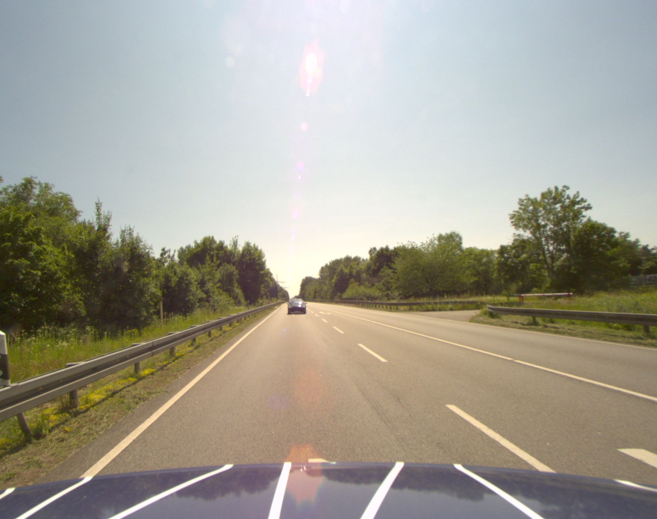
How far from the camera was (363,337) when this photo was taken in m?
13.2

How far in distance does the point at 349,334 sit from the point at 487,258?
55562 millimetres

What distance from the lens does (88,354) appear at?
929cm

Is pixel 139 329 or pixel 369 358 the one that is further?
pixel 139 329

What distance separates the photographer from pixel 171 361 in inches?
306

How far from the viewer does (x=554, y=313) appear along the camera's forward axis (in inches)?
616

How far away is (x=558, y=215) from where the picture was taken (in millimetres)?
39872

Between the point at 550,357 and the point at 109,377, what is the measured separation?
32.0 feet

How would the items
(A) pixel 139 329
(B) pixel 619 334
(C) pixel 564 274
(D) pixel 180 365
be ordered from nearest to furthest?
(D) pixel 180 365, (B) pixel 619 334, (A) pixel 139 329, (C) pixel 564 274

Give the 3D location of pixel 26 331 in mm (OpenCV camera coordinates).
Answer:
(-15256, 3578, 14626)

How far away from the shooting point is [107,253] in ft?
48.3

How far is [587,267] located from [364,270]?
1812 inches

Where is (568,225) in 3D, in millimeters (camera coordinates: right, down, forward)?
(24626, -3200, 38855)

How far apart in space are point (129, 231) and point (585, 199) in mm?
47653

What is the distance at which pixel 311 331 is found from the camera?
50.5 feet

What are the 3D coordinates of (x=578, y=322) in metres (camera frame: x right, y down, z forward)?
(8.11, 2.18, 11.91)

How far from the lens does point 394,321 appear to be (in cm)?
1993

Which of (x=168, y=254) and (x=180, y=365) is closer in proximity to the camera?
(x=180, y=365)

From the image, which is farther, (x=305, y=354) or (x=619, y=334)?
(x=619, y=334)

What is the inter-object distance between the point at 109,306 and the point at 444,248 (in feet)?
117

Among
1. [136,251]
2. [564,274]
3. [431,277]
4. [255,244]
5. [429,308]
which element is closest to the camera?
[136,251]

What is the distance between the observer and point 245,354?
9.28m

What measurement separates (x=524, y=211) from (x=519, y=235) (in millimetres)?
3144
